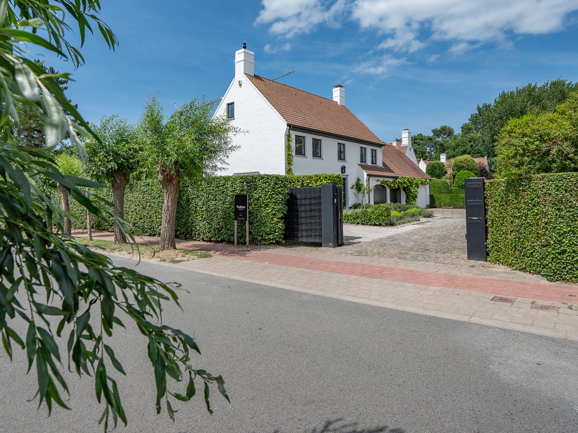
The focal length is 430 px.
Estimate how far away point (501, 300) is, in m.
6.938
